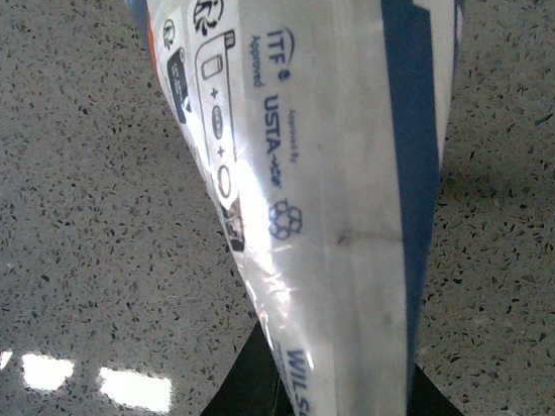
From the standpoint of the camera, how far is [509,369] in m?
0.132

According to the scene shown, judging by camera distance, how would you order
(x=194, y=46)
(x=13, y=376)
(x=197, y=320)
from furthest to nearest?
(x=13, y=376), (x=197, y=320), (x=194, y=46)

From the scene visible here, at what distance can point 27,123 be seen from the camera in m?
0.170

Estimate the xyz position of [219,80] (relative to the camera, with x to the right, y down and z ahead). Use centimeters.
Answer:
(-0.9, -2.0, 6.2)

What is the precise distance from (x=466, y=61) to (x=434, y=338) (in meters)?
0.093

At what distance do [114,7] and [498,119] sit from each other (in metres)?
0.150

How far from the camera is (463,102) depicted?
133 mm

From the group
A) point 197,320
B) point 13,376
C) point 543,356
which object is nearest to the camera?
point 543,356

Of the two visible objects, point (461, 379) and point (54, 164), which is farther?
point (54, 164)

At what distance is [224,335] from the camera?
0.152 m

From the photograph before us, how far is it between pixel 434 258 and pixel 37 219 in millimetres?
160

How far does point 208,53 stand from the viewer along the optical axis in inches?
2.51

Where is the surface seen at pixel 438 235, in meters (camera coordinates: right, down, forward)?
(0.054, 0.009, 0.136)

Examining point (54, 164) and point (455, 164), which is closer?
point (455, 164)

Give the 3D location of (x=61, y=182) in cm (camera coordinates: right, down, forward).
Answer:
(-9.1, -1.1, 16.7)

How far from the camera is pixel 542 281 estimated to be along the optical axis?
0.424 ft

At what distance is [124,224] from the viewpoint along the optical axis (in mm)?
160

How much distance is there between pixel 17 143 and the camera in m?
0.171

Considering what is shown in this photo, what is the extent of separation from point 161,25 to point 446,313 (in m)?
0.122

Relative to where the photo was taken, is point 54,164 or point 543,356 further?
point 54,164

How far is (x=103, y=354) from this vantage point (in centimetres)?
16.4

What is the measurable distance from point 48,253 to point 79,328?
0.034m

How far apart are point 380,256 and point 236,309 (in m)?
0.103
